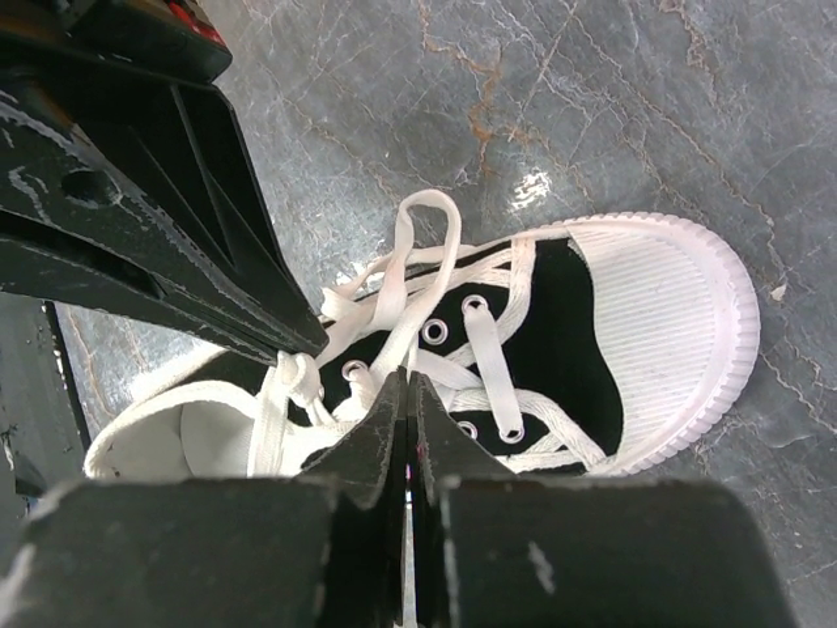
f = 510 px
Is it wrong to say the shoe located at [585, 346] isn't to the right of the small knot located at [297, 382]? yes
In a copy of this image mirrored left-to-right, is the small knot located at [297, 382] to the right or left of the shoe located at [585, 346]? right
